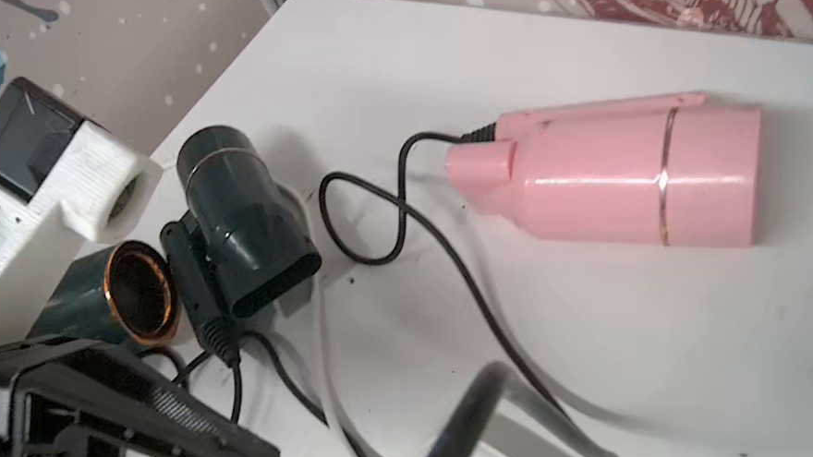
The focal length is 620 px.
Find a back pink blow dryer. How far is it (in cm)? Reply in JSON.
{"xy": [638, 169], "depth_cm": 30.9}
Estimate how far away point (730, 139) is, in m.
0.291
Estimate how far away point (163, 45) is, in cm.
68.1
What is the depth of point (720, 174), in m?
0.290
